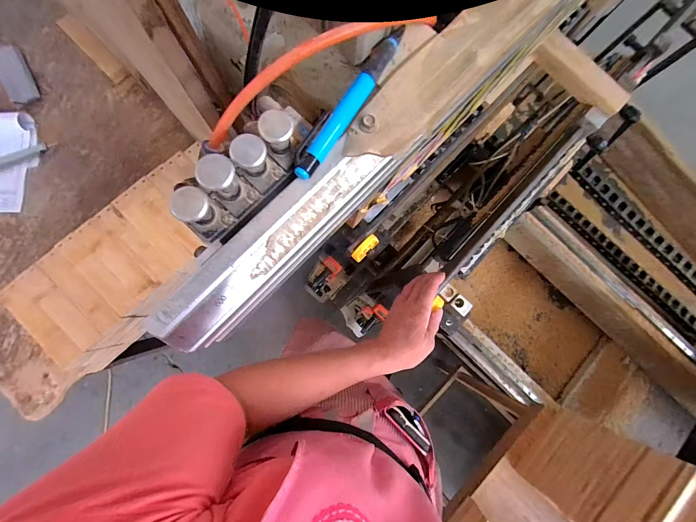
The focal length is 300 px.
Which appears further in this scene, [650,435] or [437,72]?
[650,435]

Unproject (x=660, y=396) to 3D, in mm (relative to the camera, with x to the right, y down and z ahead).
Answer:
(1376, 595, 1306)

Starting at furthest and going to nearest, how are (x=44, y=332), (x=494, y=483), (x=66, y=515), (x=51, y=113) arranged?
(x=51, y=113), (x=494, y=483), (x=44, y=332), (x=66, y=515)

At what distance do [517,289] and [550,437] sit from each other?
0.85 meters

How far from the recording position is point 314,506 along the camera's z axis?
0.19 metres

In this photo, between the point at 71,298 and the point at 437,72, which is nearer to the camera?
the point at 437,72

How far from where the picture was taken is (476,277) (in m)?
1.36

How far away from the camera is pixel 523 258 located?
1.37m

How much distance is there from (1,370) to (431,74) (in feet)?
3.25

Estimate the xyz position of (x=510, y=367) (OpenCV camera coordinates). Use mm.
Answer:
(592, 385, 1079)

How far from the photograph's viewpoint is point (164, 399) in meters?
0.26

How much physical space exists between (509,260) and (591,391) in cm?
64.8

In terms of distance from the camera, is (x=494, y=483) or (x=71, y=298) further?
(x=494, y=483)

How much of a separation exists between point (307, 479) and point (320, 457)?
29 millimetres

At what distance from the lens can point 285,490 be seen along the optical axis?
0.619 ft

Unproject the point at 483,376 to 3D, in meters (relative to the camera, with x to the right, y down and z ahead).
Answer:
(0.523, 0.446, 1.150)

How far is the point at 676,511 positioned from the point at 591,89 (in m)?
0.64

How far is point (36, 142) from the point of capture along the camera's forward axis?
0.75 m

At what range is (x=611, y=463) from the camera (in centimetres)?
53.2

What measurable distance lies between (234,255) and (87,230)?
1.895 ft

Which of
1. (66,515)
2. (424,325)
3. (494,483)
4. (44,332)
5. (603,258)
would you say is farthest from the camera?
(603,258)

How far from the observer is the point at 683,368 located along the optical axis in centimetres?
114.0

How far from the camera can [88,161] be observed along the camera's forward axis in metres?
0.76
